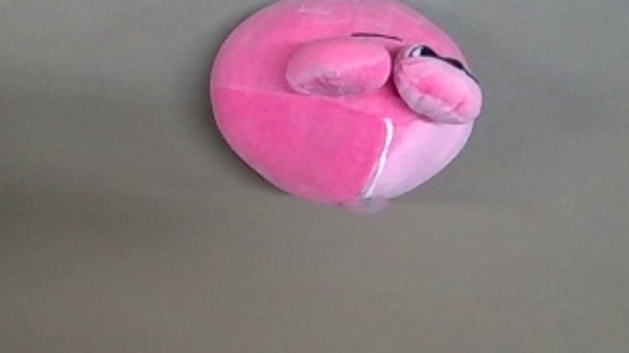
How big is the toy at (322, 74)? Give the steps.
Actual span ≈ 16.5 cm
Endpoints: (259, 11), (427, 178)
Span in the image = √((427 − 259)² + (178 − 11)²) = 237 px
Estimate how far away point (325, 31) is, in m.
0.521
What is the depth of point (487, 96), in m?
0.637
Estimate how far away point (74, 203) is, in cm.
66.3
